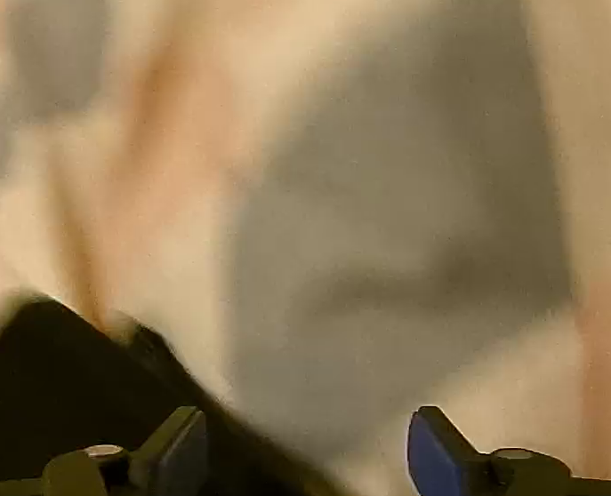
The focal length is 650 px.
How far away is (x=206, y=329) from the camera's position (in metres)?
0.259

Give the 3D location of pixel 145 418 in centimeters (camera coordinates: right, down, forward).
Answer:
(-5.9, 6.3, 23.6)

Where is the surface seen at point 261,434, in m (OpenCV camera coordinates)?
(-0.015, 0.065, 0.226)

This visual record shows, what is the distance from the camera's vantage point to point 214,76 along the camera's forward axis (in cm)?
31.1

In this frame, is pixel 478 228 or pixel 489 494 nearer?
pixel 489 494

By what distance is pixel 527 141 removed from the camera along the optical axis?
18.4 cm

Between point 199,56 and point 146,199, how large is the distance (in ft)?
0.254

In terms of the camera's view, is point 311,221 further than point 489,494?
Yes

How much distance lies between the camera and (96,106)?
349mm

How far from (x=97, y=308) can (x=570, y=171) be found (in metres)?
0.232

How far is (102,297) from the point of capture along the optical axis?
31.7cm

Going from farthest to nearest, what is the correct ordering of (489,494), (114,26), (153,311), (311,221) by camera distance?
(114,26), (153,311), (311,221), (489,494)

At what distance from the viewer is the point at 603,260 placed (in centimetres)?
17.6

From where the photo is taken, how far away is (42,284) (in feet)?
1.113

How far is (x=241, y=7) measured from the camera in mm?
324

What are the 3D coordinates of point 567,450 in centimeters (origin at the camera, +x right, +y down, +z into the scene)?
(7.5, 5.7, 17.4)

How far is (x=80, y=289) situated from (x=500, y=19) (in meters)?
0.239

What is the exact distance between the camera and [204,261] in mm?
270

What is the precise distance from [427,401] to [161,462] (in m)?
0.109

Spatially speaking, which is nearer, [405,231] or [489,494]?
[489,494]

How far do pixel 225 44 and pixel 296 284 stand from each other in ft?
0.481

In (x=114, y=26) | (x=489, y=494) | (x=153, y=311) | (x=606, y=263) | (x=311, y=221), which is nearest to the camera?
(x=489, y=494)

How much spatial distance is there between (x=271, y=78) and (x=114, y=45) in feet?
0.435
